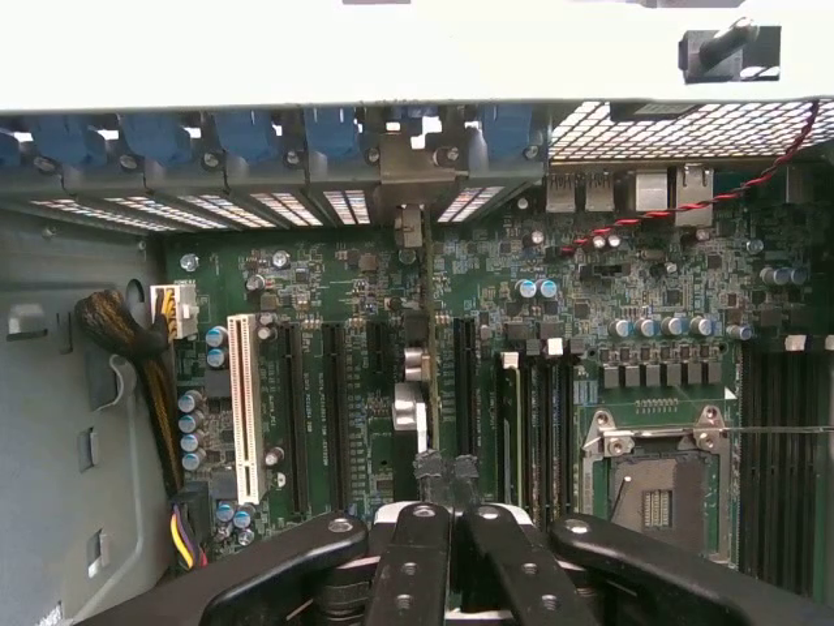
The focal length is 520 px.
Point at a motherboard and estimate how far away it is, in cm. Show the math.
Position in the image: (566, 346)
Opposite edges: (176, 368), (749, 387)
Apparent span = √((749 − 176)² + (387 − 368)²) = 573 px
Real span ≈ 28.0 cm
Distance from the camera = focal length × real span / apparent span = 520 × 28.0 / 573 = 25.4 cm
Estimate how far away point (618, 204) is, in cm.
23.3
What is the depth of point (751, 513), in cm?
25.9
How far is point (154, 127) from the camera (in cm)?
11.4
